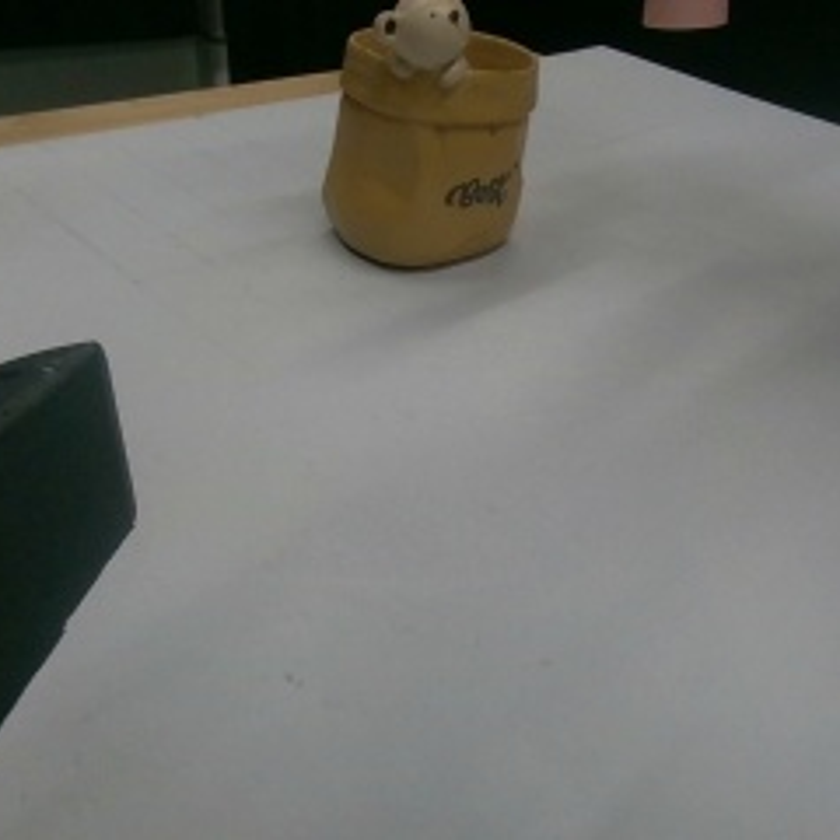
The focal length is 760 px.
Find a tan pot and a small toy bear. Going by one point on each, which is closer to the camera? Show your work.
Tan pot: at (421, 194), depth ≈ 29.0 cm
Small toy bear: at (421, 54), depth ≈ 25.8 cm
Comparison: 25.8 < 29.0
Closer: small toy bear
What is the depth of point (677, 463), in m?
0.238
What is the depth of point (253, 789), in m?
0.144
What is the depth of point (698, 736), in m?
0.164
